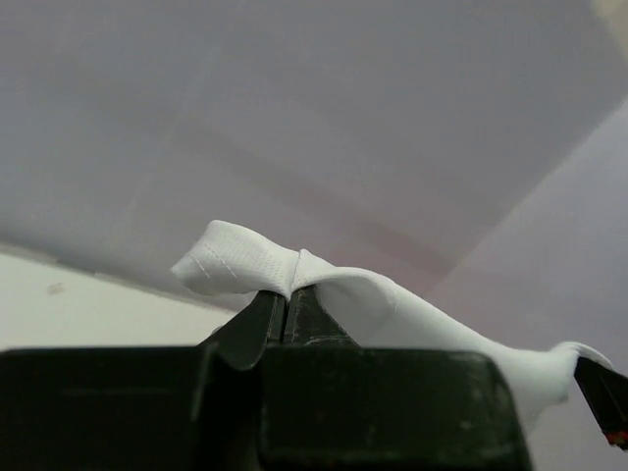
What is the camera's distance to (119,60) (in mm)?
583

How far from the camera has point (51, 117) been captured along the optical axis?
0.605m

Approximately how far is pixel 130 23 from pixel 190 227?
374 mm

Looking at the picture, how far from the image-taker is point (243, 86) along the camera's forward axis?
655 millimetres

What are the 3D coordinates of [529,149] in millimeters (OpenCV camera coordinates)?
(524, -211, 898)

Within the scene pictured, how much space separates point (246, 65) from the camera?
2.085ft

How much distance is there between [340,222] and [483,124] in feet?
1.232

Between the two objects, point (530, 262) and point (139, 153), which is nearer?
point (139, 153)

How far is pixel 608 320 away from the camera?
2.485 feet

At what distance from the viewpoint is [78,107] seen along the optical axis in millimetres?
606

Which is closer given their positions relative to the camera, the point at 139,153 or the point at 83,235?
the point at 139,153

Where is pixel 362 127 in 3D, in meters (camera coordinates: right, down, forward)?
(0.110, -0.221, 0.760)

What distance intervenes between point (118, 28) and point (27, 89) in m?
0.167

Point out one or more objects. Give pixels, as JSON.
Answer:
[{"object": "cloth", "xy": [245, 260]}]

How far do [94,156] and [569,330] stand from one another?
0.990 meters

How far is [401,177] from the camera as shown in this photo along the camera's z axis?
85.7 centimetres

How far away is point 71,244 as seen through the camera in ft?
2.444

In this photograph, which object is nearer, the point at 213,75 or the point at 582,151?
the point at 213,75
